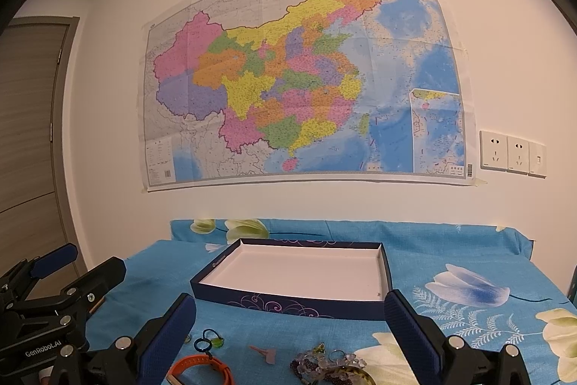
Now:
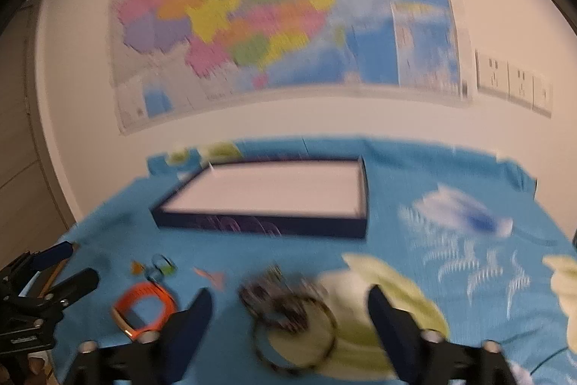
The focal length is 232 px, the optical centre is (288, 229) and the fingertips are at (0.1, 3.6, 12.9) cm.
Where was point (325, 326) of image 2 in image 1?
out of view
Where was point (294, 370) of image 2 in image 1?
out of view
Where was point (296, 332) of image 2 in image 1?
out of view
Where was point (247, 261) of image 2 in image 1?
[291, 338]
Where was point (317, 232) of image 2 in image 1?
[350, 315]
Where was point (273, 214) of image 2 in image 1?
[307, 296]
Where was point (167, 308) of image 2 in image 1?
[226, 379]
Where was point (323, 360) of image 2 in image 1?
out of view
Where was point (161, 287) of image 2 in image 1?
[217, 359]
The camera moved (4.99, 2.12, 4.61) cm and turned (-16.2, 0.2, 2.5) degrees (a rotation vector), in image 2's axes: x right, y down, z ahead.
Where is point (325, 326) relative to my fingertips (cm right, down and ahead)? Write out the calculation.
Same point in image 1: out of view, so can't triangulate
Depth: about 16.2 cm
Right of the camera: about 2.8 cm
Down from the camera: about 7.2 cm
Offset = (right, down, depth) - fingertips = (2.8, 7.2, 16.2) - (0.1, 3.6, 12.9) = (2.7, 3.6, 3.3) cm
Between the fingers? no
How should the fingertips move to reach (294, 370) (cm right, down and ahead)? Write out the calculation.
Same point in image 1: out of view, so can't triangulate
Depth: about 13.5 cm
Right of the camera: about 0.4 cm
Down from the camera: about 9.4 cm
Offset = (right, down, depth) - fingertips = (0.4, 9.4, 13.5) - (0.1, 3.6, 12.9) = (0.3, 5.8, 0.6) cm
Between the fingers? no
